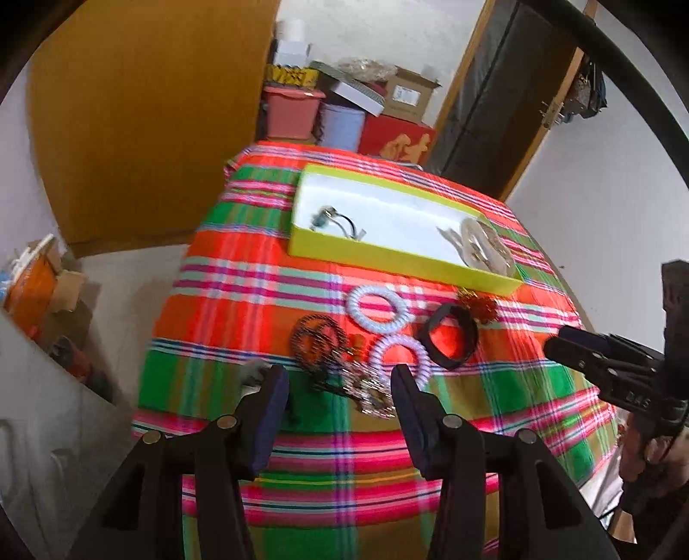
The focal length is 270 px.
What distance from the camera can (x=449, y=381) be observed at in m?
0.202

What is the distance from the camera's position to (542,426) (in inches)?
7.46

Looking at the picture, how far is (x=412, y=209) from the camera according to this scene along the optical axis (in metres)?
0.358

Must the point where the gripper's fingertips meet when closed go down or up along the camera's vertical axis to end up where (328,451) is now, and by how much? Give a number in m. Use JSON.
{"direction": "down", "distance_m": 0.060}

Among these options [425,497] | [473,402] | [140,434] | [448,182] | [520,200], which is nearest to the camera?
[140,434]

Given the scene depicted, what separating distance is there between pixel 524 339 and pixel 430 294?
137 millimetres

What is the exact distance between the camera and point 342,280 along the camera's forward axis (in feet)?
0.786

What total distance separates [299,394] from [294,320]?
0.195 feet

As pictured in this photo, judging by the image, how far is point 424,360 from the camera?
202mm

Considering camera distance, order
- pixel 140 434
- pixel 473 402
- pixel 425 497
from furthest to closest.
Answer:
pixel 473 402
pixel 425 497
pixel 140 434

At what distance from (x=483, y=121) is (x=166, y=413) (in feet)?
7.229

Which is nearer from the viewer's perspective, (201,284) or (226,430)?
(226,430)

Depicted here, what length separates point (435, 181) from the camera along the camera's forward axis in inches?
18.54

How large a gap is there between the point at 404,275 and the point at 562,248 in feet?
6.192

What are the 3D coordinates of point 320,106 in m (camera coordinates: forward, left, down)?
(0.852, 0.087, -0.782)

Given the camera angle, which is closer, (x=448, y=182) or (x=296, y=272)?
(x=296, y=272)

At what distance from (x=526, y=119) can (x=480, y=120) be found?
0.384 metres

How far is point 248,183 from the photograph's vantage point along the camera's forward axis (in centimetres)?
30.8

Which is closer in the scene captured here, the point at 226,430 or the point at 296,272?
the point at 226,430

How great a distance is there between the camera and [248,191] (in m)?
0.296

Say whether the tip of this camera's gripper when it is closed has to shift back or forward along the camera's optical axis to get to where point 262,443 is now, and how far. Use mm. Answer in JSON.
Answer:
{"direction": "back", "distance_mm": 57}

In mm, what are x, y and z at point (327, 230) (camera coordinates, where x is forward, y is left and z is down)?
(276, 16, -75)

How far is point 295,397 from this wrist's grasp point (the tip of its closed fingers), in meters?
0.056

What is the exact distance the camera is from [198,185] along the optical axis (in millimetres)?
678

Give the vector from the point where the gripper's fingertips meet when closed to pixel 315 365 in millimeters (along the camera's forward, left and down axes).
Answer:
(50, 18, 10)

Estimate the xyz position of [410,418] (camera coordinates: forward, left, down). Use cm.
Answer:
(8.6, -2.5, 4.2)

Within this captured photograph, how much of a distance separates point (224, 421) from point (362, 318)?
0.489 feet
